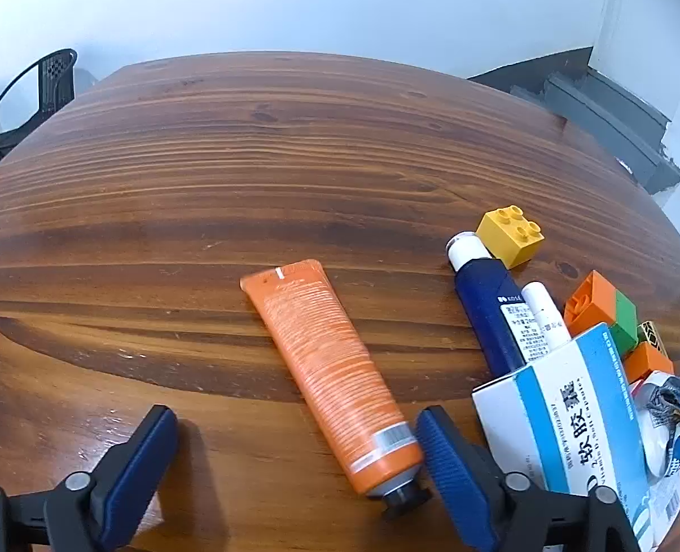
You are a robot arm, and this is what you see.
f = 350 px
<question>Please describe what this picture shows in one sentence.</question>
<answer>A gripper with blue pads is positioned over a brown wooden table holding an orange tube, a dark blue bottle, a blue-and-white box, toy blocks and other small items.</answer>
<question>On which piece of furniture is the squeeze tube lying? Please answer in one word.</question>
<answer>Table</answer>
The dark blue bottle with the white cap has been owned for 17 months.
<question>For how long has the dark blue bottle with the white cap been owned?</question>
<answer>The bottle has been owned for 17 months.</answer>
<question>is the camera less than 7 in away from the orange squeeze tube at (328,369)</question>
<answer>yes</answer>
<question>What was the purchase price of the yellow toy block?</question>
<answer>Cannot be determined from the photo.</answer>
